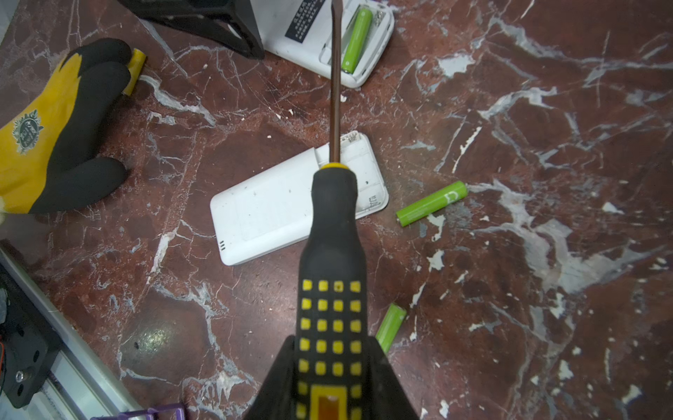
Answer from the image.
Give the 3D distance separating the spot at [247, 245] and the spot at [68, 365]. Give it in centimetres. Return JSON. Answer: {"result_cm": 23.0}
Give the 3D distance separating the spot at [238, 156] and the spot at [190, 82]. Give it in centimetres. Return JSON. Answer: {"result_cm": 9.1}
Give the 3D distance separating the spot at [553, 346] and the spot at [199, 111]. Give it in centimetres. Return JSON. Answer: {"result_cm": 30.0}
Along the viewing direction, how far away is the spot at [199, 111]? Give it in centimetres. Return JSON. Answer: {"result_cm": 21.5}
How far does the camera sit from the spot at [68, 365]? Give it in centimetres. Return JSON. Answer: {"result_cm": 22.7}
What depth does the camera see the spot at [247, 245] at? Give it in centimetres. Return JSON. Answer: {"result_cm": 17.1}
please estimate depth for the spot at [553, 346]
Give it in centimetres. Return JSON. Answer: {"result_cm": 13.2}
